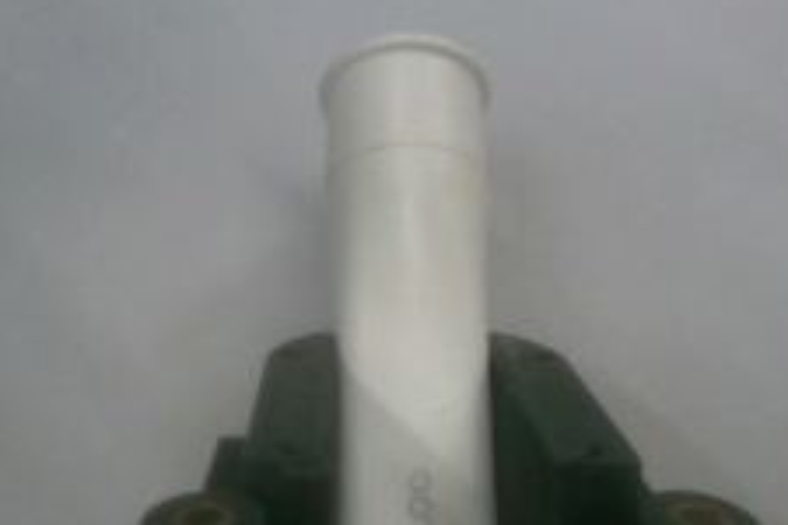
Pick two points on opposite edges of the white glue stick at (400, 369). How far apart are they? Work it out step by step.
Real size ≈ 1.6 cm
Opposite edges: (341, 370), (484, 368)
Size in the image = √((484 − 341)² + (370 − 368)²) = 143 px
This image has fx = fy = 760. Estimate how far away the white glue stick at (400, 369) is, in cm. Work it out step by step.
Distance = focal length × real size ÷ size in the image = 760 × 1.6 ÷ 143 = 8.5 cm
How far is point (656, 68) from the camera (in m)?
0.15
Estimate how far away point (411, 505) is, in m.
0.08
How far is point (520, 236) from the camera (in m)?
0.14
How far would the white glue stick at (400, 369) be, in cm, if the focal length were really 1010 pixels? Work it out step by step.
Distance = focal length × real size ÷ size in the image = 1010 × 1.6 ÷ 143 = 11.3 cm
